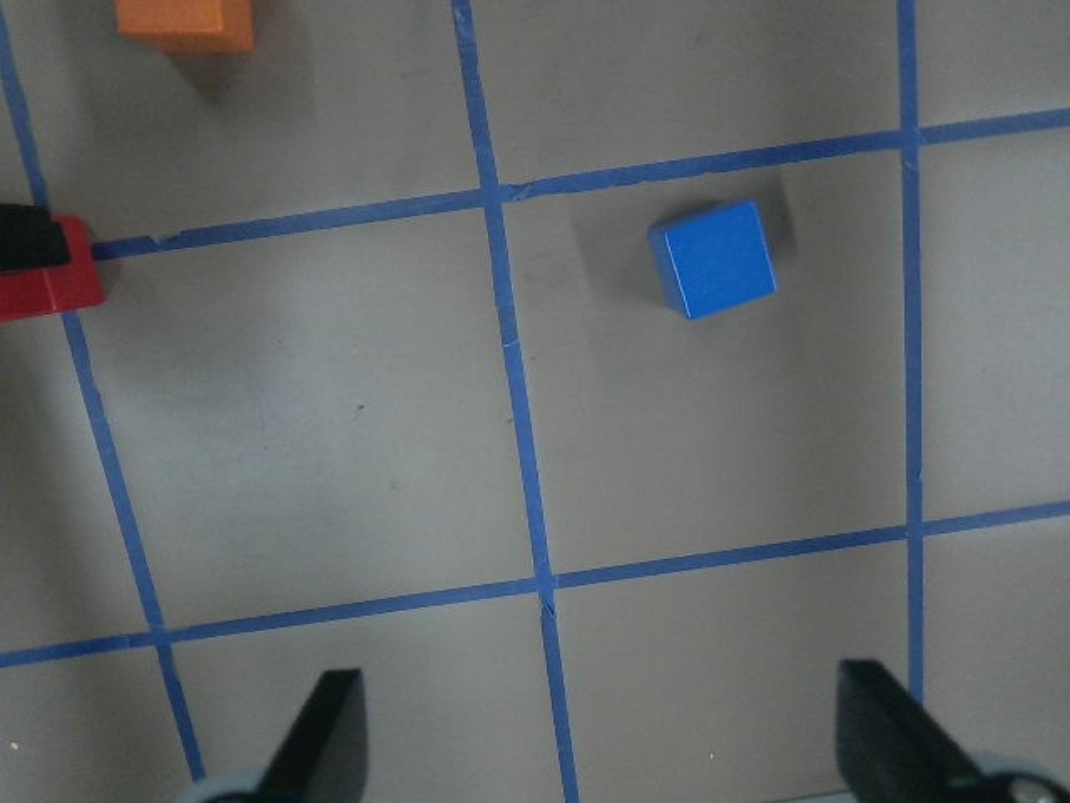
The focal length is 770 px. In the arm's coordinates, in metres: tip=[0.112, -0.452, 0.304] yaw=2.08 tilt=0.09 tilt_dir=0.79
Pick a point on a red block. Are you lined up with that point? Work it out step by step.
Red block: pixel (42, 291)
Where the gripper would land: (546, 406)
Error right in the image ~ -0.254 m
Error up in the image ~ 0.075 m
Image right, in the arm's axes = (cos(yaw), sin(yaw)) = (cos(2.08), sin(2.08)) = (-0.487, 0.873)
Image up, in the arm's axes = (-sin(yaw), cos(yaw)) = (-0.873, -0.487)
Move = error right * image right + error up * image up = -0.254 * (-0.487, 0.873) + 0.075 * (-0.873, -0.487) = (0.058, -0.258) m
Goal = tip + move = (0.112, -0.452) + (0.058, -0.258) = (0.170, -0.710) m
Distance to move = sqrt(0.058**2 + (-0.258)**2) = 0.264 m
Lined up (within 0.02 m)? 0.264 >= 0.02, so no
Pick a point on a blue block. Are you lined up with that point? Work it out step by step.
Blue block: pixel (714, 266)
Where the gripper would land: (546, 406)
Error right in the image ~ 0.087 m
Error up in the image ~ 0.082 m
Image right, in the arm's axes = (cos(yaw), sin(yaw)) = (cos(2.08), sin(2.08)) = (-0.487, 0.873)
Image up, in the arm's axes = (-sin(yaw), cos(yaw)) = (-0.873, -0.487)
Move = error right * image right + error up * image up = 0.087 * (-0.487, 0.873) + 0.082 * (-0.873, -0.487) = (-0.114, 0.036) m
Goal = tip + move = (0.112, -0.452) + (-0.114, 0.036) = (-0.002, -0.416) m
Distance to move = sqrt((-0.114)**2 + 0.036**2) = 0.120 m
Lined up (within 0.02 m)? 0.120 >= 0.02, so no
